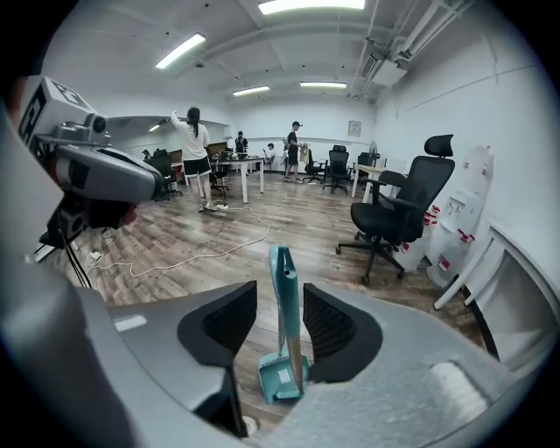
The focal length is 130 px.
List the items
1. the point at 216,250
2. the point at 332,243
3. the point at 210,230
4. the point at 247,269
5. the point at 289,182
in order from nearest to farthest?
the point at 247,269
the point at 216,250
the point at 332,243
the point at 210,230
the point at 289,182

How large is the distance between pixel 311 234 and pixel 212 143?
6.25 m

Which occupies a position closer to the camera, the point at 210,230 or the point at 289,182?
the point at 210,230

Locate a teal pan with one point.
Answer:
(278, 378)

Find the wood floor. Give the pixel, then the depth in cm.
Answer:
(219, 232), 147.3 cm

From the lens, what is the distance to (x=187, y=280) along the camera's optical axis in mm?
862

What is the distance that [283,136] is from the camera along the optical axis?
4.52 m

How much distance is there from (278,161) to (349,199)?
138.44 inches

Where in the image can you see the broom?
(286, 328)

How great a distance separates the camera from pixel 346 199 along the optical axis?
2657 mm

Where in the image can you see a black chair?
(399, 213)

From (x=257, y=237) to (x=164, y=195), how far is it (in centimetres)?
316.5

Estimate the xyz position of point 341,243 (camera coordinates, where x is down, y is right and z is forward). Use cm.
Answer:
(21.7, 59.0, 117.6)

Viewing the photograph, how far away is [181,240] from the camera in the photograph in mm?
1291

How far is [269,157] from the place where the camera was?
5.02 metres

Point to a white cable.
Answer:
(190, 258)

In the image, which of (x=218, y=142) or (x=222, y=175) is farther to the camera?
(x=218, y=142)

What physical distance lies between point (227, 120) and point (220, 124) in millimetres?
406

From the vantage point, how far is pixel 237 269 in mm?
1007

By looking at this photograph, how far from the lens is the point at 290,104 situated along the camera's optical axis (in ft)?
12.65

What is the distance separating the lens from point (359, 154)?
159.52 inches

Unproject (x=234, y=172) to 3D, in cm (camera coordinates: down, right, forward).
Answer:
(-211.8, -200.4, 544.7)
